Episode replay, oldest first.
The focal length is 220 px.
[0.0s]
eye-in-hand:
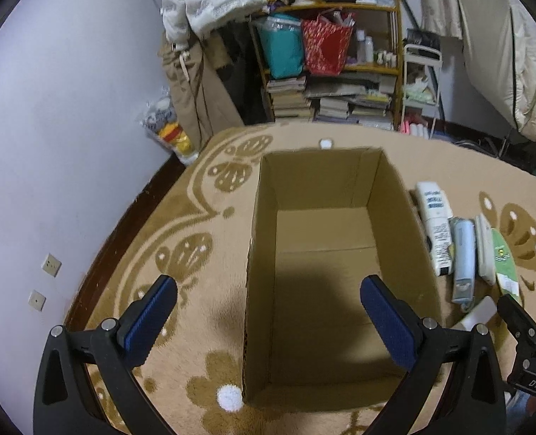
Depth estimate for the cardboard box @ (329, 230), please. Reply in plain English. The estimated depth of the cardboard box @ (329, 230) from the camera is 0.290 m.
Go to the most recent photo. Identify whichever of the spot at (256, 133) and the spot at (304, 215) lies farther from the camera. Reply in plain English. From the camera's viewpoint, the farther of the spot at (256, 133) and the spot at (304, 215) is the spot at (256, 133).
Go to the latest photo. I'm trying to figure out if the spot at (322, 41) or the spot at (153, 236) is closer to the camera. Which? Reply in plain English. Checking the spot at (322, 41) against the spot at (153, 236), the one with less depth is the spot at (153, 236).
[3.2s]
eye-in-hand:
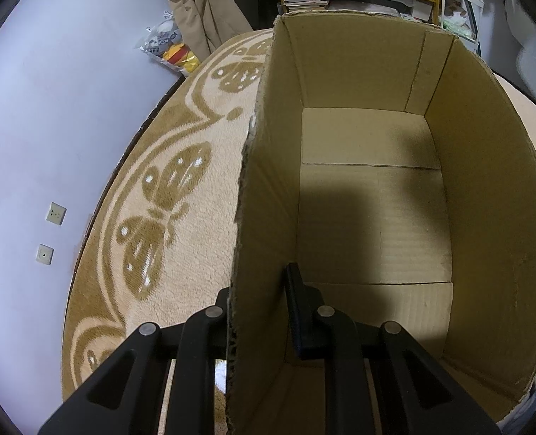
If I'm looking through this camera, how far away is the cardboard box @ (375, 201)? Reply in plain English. The cardboard box @ (375, 201) is at a depth of 0.159 m.
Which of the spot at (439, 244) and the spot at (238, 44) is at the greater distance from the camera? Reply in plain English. Given the spot at (439, 244) and the spot at (238, 44), the farther one from the lens is the spot at (238, 44).
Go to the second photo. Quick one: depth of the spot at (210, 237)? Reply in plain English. The spot at (210, 237) has a depth from the camera of 0.197 m.
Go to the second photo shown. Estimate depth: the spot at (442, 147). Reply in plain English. The spot at (442, 147) appears at a camera distance of 0.143 m.
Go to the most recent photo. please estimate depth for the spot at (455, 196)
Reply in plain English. The distance between the lens and the spot at (455, 196) is 0.128 m.
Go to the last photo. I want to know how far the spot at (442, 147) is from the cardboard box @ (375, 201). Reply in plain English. Between the spot at (442, 147) and the cardboard box @ (375, 201), the distance is 0.090 m.
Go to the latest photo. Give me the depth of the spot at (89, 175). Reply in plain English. Relative to the camera, the spot at (89, 175) sits at a depth of 0.748 m.
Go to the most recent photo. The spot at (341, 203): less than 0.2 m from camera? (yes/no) yes
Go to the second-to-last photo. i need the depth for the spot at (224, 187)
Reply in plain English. The estimated depth of the spot at (224, 187) from the camera is 0.411 m.
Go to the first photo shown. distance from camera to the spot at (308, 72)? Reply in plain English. The spot at (308, 72) sits 0.895 m from the camera.
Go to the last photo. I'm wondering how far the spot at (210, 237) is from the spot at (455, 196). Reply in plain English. Measured in 3D, the distance from the spot at (455, 196) to the spot at (210, 237) is 0.220 m.
